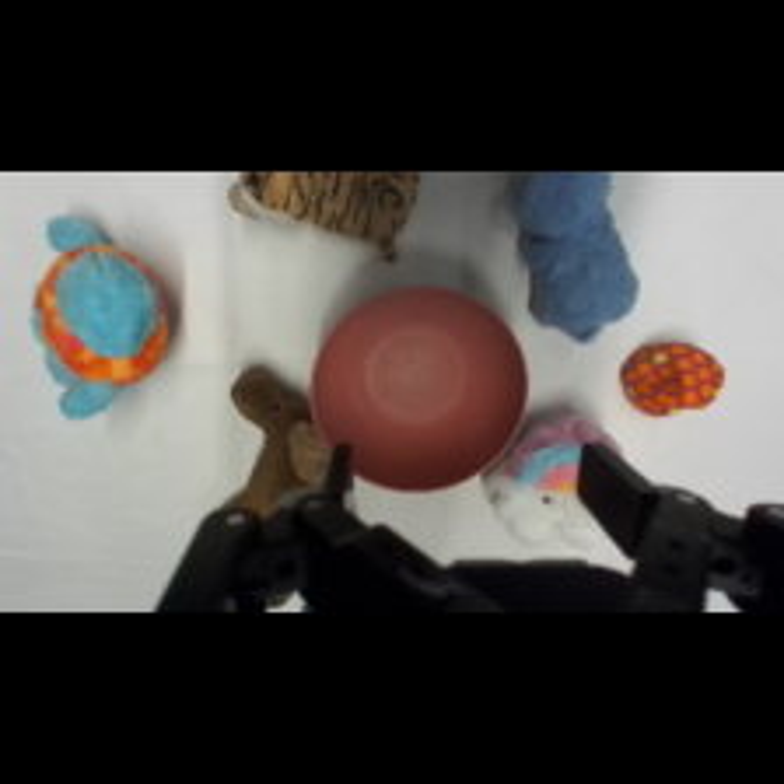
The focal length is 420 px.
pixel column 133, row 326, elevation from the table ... 6 centimetres
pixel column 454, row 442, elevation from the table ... 3 centimetres
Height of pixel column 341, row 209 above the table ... 5 centimetres
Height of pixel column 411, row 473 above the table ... 5 centimetres
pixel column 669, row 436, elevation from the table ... 0 centimetres
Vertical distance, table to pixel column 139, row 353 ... 5 centimetres
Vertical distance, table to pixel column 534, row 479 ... 6 centimetres
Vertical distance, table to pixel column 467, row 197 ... 0 centimetres
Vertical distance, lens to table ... 39 centimetres
